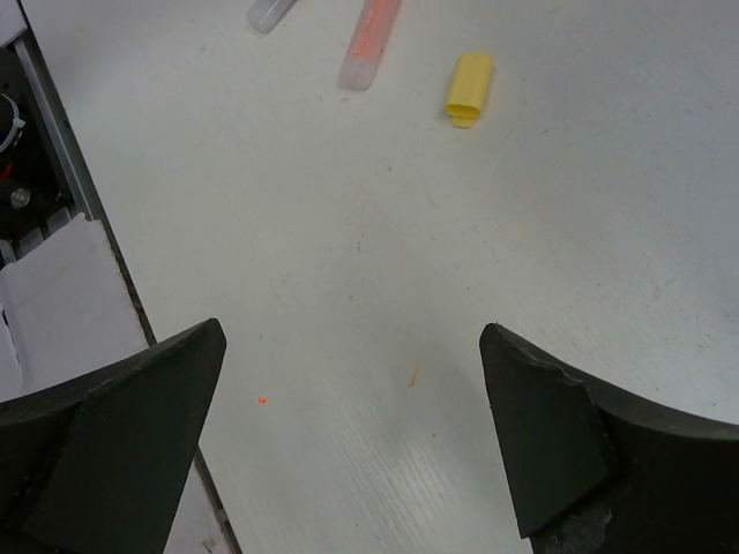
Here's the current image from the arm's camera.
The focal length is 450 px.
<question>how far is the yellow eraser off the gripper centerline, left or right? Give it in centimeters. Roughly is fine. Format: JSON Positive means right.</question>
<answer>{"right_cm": 7}</answer>
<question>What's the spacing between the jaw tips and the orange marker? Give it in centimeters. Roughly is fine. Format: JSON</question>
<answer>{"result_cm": 25}</answer>
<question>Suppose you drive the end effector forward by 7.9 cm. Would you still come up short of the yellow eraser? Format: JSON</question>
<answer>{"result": true}</answer>
